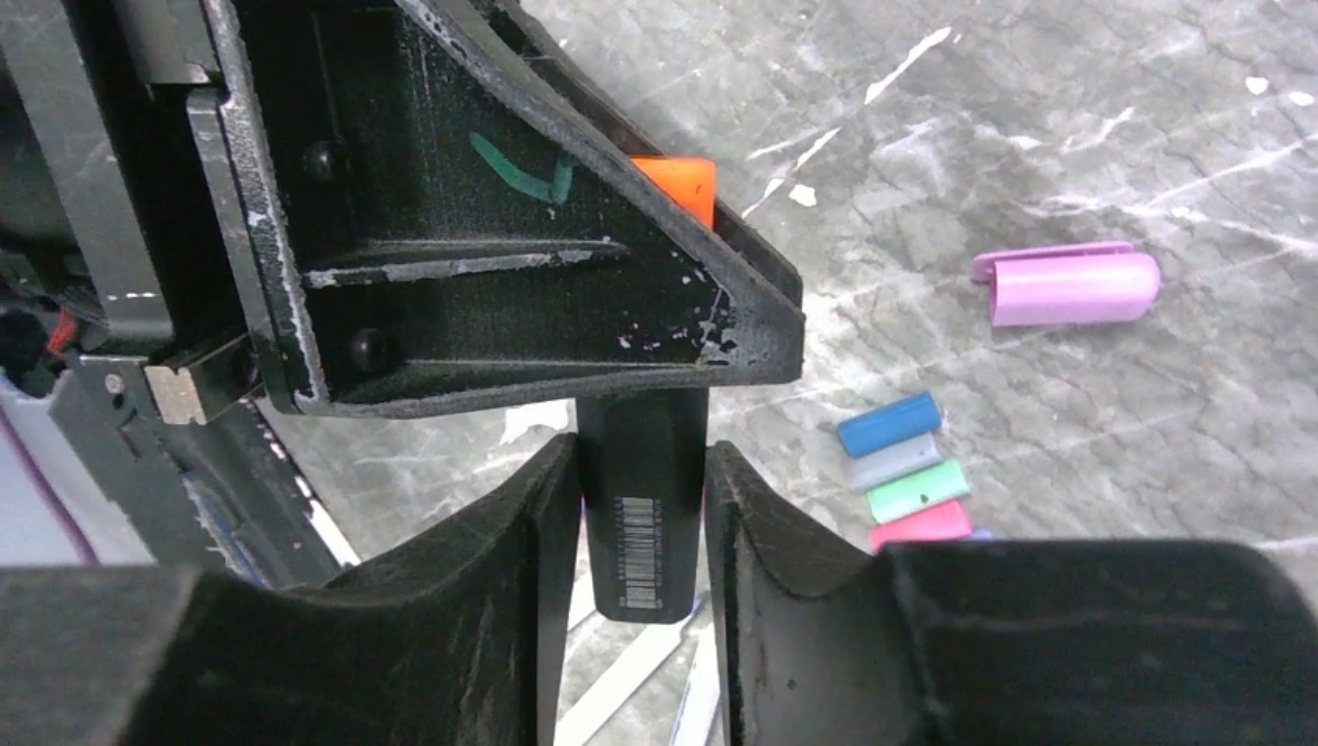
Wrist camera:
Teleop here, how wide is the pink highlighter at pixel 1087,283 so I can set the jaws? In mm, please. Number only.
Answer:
22
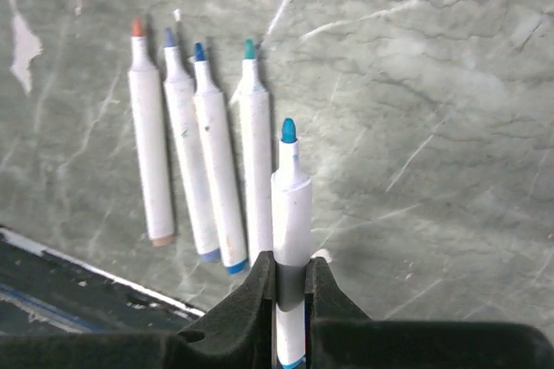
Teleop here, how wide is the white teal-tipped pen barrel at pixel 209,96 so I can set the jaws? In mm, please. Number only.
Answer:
13
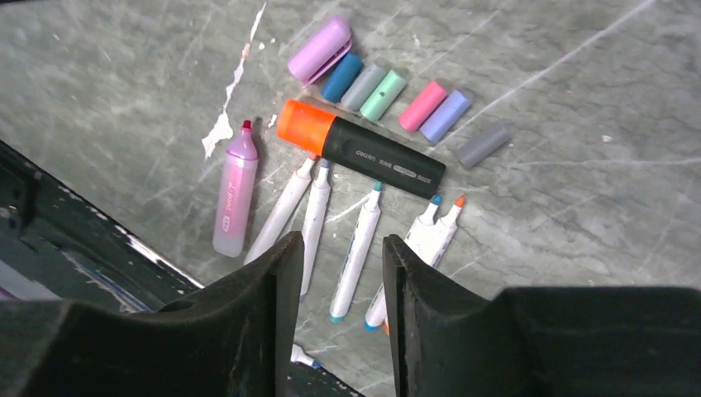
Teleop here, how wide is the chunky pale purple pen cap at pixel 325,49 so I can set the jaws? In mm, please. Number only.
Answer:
19
